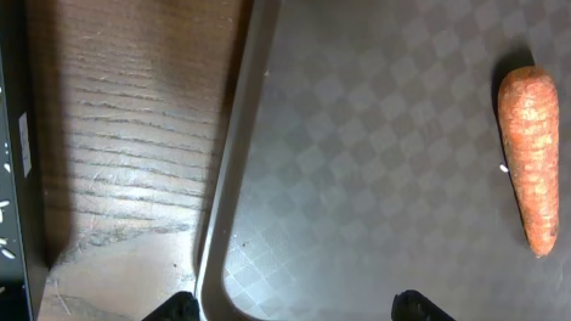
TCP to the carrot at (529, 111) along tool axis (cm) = 11.4
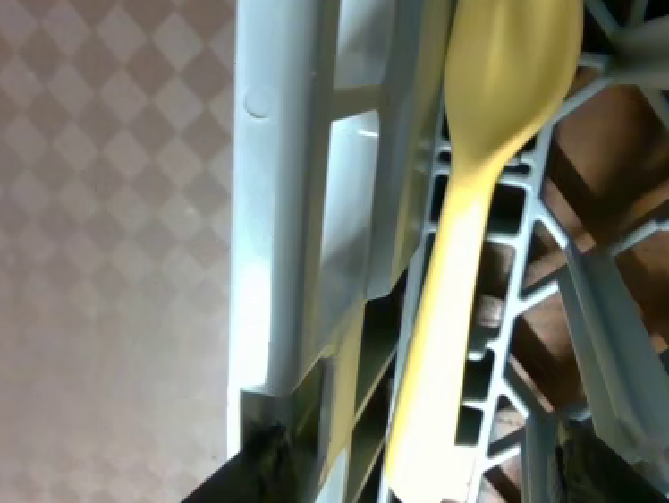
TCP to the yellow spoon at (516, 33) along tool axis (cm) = 6.2
